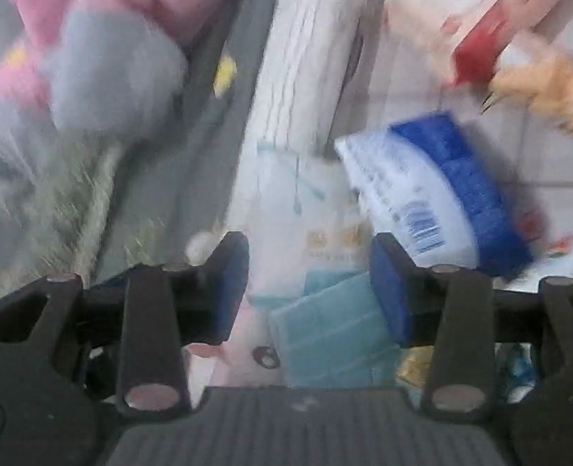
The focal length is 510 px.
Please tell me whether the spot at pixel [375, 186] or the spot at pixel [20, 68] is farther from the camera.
spot at pixel [20, 68]
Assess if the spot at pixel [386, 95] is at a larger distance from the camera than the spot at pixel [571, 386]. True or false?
True
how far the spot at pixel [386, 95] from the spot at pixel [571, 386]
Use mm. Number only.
404
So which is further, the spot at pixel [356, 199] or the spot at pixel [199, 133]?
spot at pixel [199, 133]
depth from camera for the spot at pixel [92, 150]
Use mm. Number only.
705
